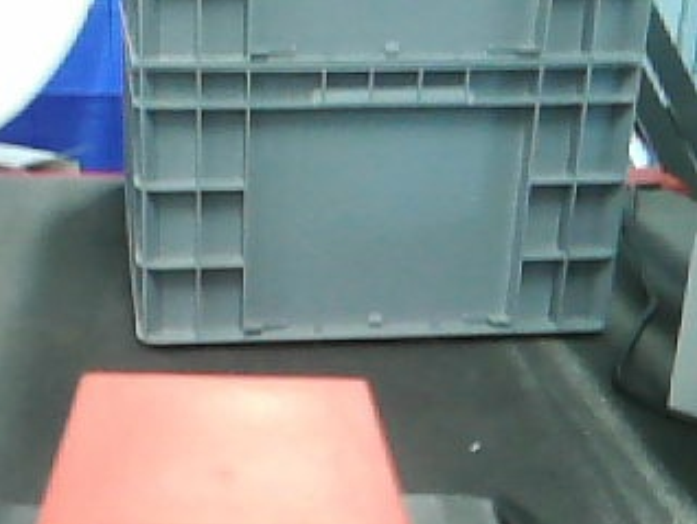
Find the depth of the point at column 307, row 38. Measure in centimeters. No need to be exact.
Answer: The camera is 82 cm from the point at column 307, row 38.
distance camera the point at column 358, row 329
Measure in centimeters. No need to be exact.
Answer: 89 cm.
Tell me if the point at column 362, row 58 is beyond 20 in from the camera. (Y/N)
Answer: Y
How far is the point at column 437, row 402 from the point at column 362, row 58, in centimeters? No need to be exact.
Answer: It comes to 26 cm.
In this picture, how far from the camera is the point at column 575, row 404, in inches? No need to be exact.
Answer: The depth is 32 in.
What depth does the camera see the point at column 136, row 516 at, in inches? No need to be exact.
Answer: 4 in or so.
